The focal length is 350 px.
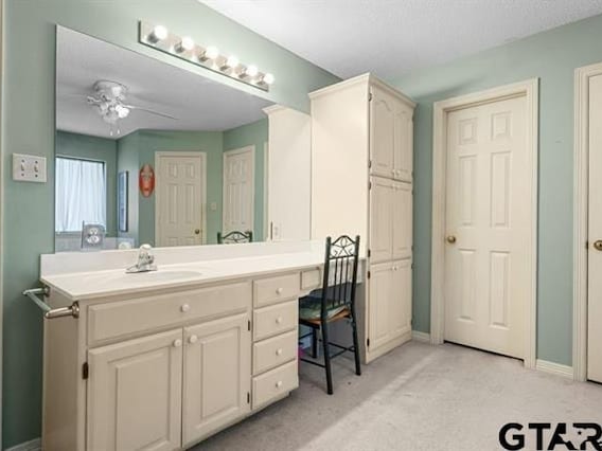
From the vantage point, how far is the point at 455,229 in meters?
2.95

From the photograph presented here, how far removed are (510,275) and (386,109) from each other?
1621 mm

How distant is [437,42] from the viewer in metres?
2.62

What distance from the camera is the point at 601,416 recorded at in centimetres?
185

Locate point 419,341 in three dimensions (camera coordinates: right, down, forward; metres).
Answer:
(1.05, 1.02, 3.04)

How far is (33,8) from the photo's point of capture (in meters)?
1.57

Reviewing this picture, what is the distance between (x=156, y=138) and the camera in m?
2.07

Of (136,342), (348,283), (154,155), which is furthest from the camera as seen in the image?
(348,283)

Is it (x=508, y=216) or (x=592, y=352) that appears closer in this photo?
(x=592, y=352)

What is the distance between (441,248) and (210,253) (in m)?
1.94

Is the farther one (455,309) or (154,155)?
(455,309)

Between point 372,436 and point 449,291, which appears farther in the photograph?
point 449,291

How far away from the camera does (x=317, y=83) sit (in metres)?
3.00

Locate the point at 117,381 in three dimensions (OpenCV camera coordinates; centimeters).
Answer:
(-68, 58, 129)

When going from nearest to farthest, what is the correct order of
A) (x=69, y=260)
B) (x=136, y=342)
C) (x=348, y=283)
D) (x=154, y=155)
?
(x=136, y=342), (x=69, y=260), (x=154, y=155), (x=348, y=283)

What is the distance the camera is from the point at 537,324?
2.45 m

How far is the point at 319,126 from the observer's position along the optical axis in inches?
112

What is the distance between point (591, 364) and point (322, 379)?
1.77 meters

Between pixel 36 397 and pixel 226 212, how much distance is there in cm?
134

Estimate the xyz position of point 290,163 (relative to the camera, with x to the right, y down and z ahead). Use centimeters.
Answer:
(-8, -50, 279)

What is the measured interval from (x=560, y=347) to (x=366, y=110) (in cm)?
215

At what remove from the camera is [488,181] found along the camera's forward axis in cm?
276

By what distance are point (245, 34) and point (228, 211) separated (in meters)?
1.24
